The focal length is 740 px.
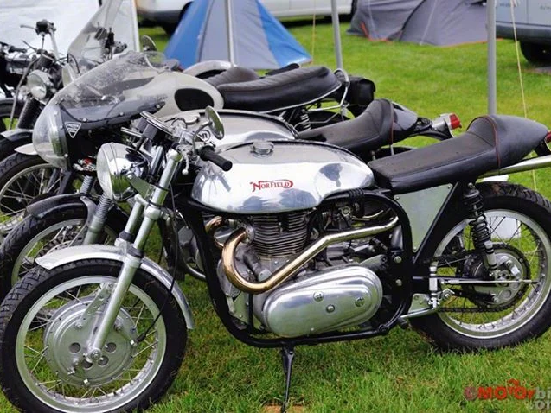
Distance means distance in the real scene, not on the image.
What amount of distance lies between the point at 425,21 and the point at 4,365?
9947 millimetres

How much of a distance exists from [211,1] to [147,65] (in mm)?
6455

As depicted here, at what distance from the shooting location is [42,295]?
264 cm

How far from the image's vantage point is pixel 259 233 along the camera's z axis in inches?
110

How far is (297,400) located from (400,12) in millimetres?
9735

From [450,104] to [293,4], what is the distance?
6.54 metres

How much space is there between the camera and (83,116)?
10.5ft

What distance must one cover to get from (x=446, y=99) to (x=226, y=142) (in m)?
5.08

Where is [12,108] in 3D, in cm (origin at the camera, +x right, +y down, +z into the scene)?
(-184, -69, 514)

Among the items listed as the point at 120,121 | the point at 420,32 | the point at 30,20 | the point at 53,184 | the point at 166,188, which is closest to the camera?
the point at 166,188

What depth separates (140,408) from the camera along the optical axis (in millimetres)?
2845

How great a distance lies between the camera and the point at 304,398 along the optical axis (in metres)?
2.98

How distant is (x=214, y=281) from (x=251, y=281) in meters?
0.15

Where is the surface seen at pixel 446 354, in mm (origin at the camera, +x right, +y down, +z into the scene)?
(738, 639, 3170)

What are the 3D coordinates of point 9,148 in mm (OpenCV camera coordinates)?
(-1575, -346, 4362)

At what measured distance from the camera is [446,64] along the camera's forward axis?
981 cm

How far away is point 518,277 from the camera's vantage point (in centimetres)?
310

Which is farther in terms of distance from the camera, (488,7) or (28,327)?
(488,7)

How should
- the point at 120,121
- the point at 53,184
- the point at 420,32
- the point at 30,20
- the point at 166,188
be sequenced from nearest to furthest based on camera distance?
the point at 166,188, the point at 120,121, the point at 53,184, the point at 30,20, the point at 420,32

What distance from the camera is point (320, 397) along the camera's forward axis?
9.67ft

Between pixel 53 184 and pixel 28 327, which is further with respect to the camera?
pixel 53 184

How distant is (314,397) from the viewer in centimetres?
296

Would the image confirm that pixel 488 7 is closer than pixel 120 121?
No
